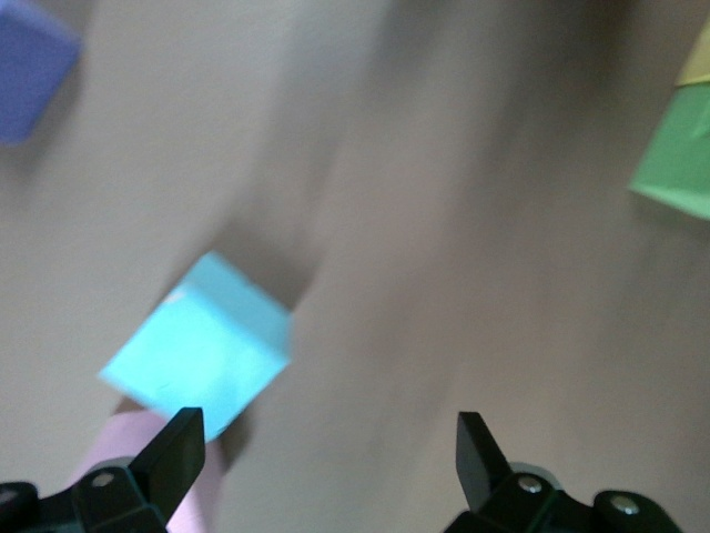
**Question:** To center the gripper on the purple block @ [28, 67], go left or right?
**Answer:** left

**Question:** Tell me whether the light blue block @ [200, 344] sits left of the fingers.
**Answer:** Yes.

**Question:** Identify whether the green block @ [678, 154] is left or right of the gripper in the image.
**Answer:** right

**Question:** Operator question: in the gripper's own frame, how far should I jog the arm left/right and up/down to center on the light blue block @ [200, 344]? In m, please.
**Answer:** left by 0.062; up by 0.026

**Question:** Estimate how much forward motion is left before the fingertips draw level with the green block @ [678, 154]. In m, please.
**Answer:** 0.084

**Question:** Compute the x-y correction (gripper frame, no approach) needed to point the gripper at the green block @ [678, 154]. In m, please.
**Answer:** right by 0.188; up by 0.120

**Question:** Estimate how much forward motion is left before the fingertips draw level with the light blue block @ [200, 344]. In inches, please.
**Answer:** 1.3

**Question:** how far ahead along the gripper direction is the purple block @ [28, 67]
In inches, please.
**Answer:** 1.3

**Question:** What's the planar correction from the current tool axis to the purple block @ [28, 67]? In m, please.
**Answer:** left by 0.133; up by 0.148

